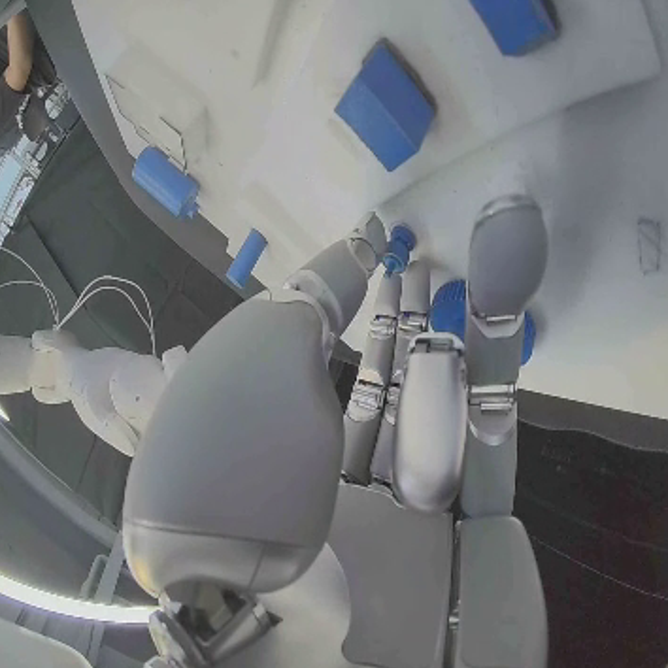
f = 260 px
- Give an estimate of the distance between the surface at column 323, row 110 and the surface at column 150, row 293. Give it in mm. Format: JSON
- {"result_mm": 1183}
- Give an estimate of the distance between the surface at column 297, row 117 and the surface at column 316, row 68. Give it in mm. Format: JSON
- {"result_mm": 26}
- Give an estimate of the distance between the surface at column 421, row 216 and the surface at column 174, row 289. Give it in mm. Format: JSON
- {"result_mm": 1167}
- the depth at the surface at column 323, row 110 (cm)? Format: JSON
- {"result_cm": 8.2}
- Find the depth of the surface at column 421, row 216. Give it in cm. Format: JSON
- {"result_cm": 10.9}
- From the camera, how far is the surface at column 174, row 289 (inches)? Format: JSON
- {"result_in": 39.4}
